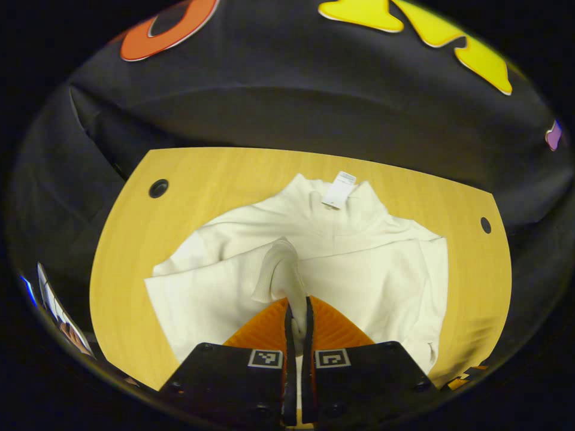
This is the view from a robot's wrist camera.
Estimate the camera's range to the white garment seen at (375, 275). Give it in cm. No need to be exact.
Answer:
~24cm
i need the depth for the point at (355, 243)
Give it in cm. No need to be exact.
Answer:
~27cm
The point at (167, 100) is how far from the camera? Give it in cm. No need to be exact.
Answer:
~25cm
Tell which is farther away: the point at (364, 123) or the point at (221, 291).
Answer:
the point at (364, 123)
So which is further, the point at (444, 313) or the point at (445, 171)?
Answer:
the point at (445, 171)
